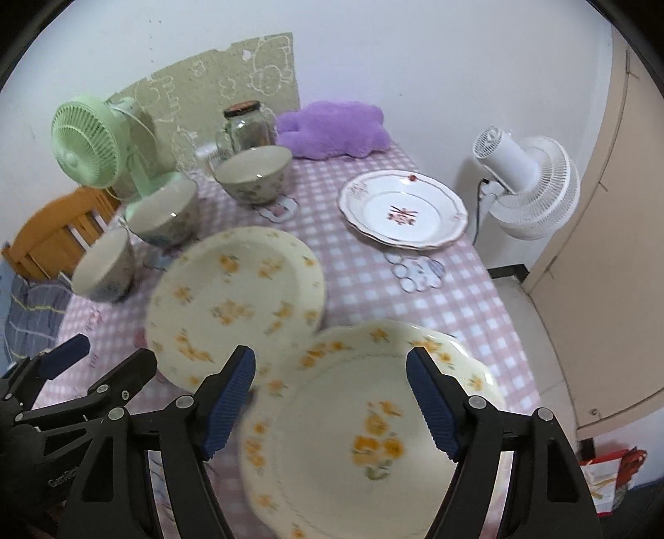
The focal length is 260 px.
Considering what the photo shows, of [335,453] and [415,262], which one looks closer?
[335,453]

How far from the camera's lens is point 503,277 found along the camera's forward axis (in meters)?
1.123

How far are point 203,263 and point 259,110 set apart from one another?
307mm

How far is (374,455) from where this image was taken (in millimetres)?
169

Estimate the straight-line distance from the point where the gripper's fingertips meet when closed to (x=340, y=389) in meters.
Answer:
0.089

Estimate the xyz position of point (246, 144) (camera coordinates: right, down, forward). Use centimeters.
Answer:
(-15.6, -26.2, 40.9)

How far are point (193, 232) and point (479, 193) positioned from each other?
1.983 feet

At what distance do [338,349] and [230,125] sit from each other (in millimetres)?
430

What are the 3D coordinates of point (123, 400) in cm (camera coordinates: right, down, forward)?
(-10.5, 5.9, 8.8)

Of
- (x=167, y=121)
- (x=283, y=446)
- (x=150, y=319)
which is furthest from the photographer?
(x=167, y=121)

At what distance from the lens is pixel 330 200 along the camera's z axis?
1.241ft

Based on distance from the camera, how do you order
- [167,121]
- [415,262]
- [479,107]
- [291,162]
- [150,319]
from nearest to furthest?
[150,319], [415,262], [291,162], [167,121], [479,107]

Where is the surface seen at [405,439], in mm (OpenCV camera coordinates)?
(62, 128, 176)

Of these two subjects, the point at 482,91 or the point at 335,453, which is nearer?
the point at 335,453

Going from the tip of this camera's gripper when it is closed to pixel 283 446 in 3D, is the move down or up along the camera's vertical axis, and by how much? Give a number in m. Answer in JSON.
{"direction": "down", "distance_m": 0.090}

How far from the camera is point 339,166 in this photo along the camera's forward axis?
0.444 metres

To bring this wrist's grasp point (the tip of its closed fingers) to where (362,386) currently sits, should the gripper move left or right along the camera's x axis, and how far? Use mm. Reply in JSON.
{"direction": "right", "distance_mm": 26}

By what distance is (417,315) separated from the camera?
0.830ft

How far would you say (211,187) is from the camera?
448 millimetres

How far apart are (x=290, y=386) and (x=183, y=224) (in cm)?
26.3

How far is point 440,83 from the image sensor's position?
0.416 metres

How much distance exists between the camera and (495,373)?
20.4 centimetres

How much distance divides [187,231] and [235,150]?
20.5 centimetres

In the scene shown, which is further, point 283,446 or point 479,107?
point 479,107

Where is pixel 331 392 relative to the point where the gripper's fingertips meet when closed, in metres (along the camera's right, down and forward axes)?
(0.000, 0.054, 0.070)

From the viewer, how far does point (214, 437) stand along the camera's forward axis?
6.5 cm
